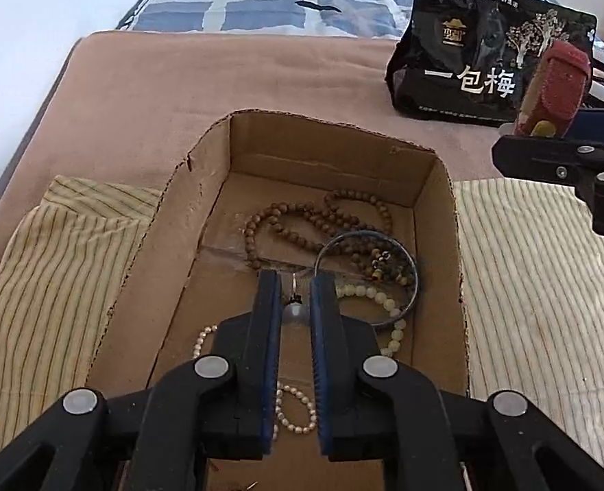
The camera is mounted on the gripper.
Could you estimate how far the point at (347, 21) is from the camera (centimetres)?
About 56.9 cm from the camera.
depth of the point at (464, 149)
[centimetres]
It's about 39.5 cm away.
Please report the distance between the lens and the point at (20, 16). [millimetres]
The camera is 305 mm from the point at (20, 16).
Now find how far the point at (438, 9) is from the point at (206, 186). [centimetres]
27.4 cm or so.
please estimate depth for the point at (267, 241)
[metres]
Depth: 0.297 m.
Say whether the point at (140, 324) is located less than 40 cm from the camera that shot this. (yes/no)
yes
